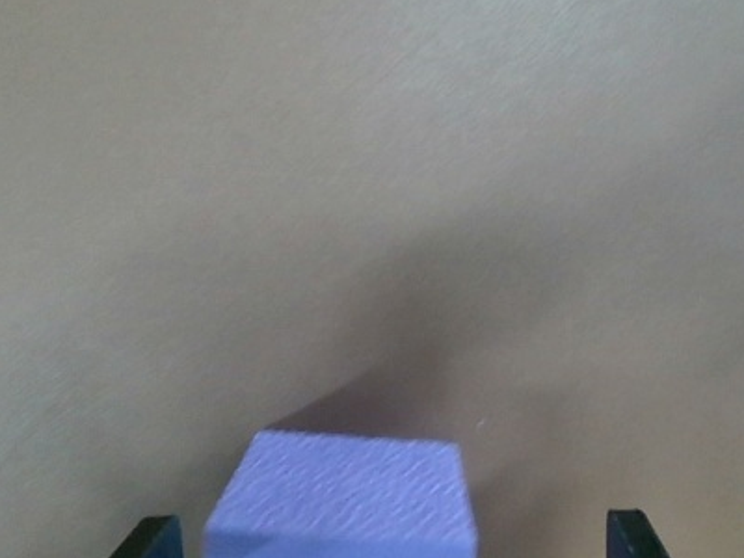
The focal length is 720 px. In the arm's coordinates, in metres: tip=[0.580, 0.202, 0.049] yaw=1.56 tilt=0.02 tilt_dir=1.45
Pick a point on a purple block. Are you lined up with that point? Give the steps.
Purple block: pixel (341, 538)
Spot straight below the gripper: (397, 508)
Offset right in the picture ~ -0.012 m
Offset up in the picture ~ -0.002 m
Picture right, in the arm's axes = (cos(yaw), sin(yaw)) = (cos(1.56), sin(1.56)) = (0.011, 1.000)
Picture up, in the arm's axes = (-sin(yaw), cos(yaw)) = (-1.000, 0.011)
Move = offset right * picture right + offset up * picture up = -0.012 * (0.011, 1.000) + (-0.002) * (-1.000, 0.011) = (0.002, -0.012) m
Target = tip + move = (0.580, 0.202) + (0.002, -0.012) = (0.582, 0.190) m
Distance to move = sqrt(0.002**2 + (-0.012)**2) = 0.012 m
Lined up (within 0.02 m)? 0.012 < 0.02, so yes
